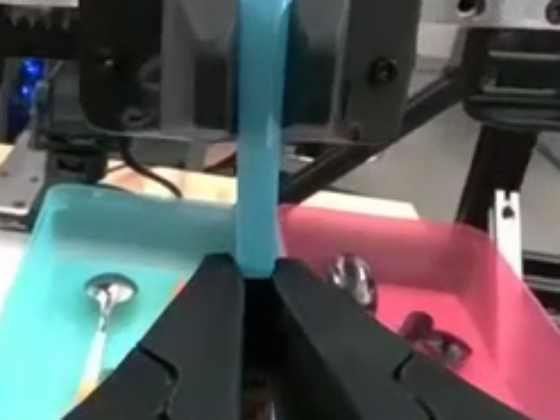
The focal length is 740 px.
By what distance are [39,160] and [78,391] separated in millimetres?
328

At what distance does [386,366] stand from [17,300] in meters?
0.441

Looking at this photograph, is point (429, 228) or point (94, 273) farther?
point (429, 228)

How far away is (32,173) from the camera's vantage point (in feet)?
2.259

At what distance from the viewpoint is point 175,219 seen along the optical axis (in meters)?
0.614

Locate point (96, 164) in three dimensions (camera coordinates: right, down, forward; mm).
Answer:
(-163, -40, 634)

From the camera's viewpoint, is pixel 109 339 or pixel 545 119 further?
pixel 109 339

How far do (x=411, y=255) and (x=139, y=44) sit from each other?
541mm

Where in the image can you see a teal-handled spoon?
[259, 1]

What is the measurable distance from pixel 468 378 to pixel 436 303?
0.090 metres

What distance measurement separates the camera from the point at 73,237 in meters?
0.600

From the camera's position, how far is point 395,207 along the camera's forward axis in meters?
0.825

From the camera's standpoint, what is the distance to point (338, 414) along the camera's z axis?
0.231 ft

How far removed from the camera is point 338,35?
98 mm

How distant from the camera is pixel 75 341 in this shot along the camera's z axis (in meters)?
0.502

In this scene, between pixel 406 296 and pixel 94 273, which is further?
pixel 406 296

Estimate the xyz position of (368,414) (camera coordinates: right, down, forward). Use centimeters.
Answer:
(0.7, 1.7, 6.5)

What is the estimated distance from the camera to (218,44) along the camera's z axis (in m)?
0.099
